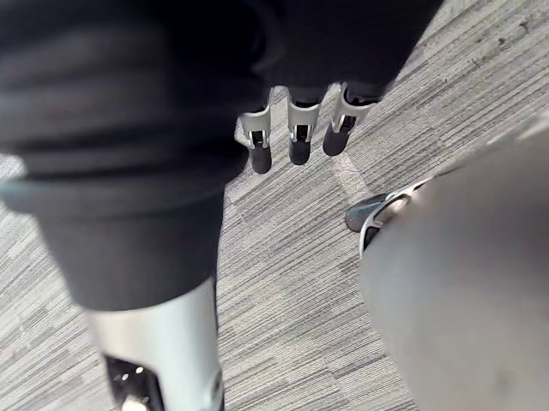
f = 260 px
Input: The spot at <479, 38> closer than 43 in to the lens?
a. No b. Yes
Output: b.
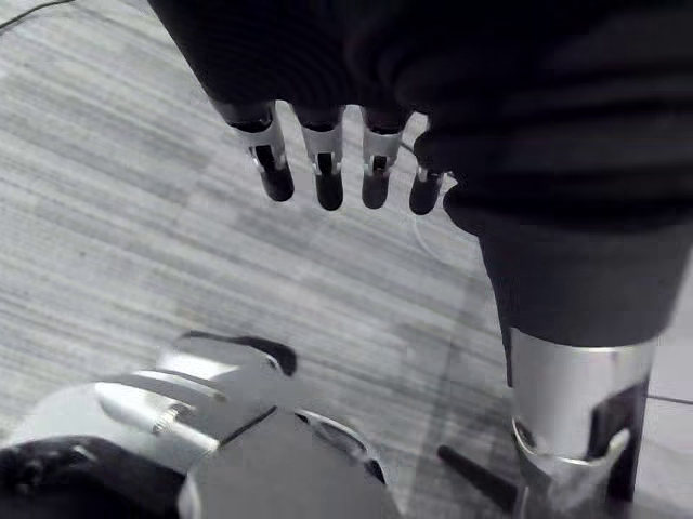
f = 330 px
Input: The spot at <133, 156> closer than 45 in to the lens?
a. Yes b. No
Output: a.
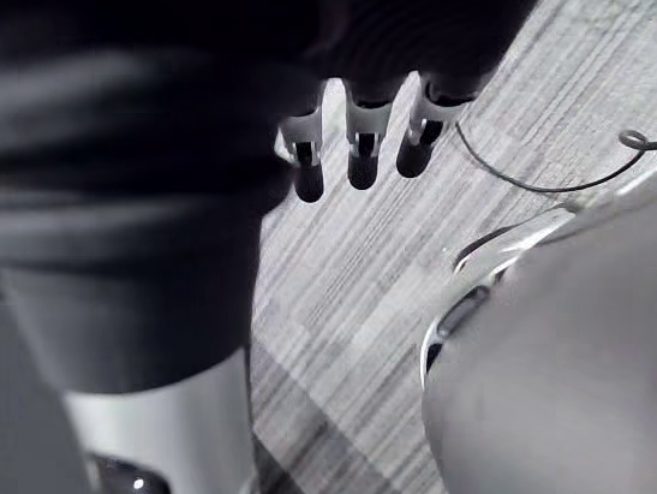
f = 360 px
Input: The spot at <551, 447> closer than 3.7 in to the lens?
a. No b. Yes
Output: a.
